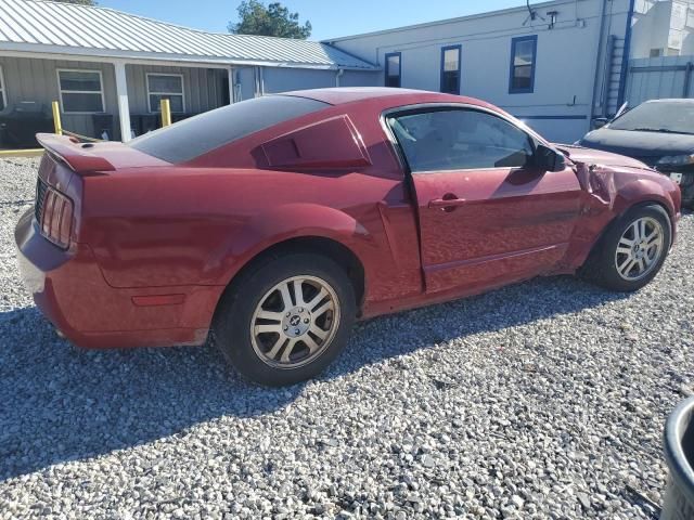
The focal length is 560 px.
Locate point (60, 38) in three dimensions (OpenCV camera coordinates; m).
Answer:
(-7.06, -5.46, 13.88)

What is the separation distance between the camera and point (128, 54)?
14781 millimetres

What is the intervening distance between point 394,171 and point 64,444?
7.19 feet

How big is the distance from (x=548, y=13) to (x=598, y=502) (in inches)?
637

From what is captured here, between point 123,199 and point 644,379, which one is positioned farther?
point 644,379

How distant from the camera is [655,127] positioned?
874cm

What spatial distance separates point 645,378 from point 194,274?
2.59 meters

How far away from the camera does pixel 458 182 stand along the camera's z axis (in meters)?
3.52

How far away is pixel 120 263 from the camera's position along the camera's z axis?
8.57ft

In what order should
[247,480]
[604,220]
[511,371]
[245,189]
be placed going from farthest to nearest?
[604,220] > [511,371] > [245,189] > [247,480]

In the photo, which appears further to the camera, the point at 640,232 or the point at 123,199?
the point at 640,232

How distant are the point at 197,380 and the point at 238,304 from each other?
2.02ft

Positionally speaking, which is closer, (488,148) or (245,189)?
(245,189)

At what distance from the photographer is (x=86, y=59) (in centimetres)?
1438

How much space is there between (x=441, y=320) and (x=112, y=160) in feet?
7.83

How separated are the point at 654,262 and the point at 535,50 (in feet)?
44.1

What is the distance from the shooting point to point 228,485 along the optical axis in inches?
91.8

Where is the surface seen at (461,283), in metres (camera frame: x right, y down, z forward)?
(0.75, 0.15, 3.69)

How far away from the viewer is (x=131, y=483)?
2332 mm

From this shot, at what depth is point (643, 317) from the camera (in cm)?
414

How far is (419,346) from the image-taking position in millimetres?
3625

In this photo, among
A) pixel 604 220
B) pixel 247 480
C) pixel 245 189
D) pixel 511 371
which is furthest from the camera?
pixel 604 220

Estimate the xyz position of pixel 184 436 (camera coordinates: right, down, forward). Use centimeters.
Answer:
(-77, 83, 266)
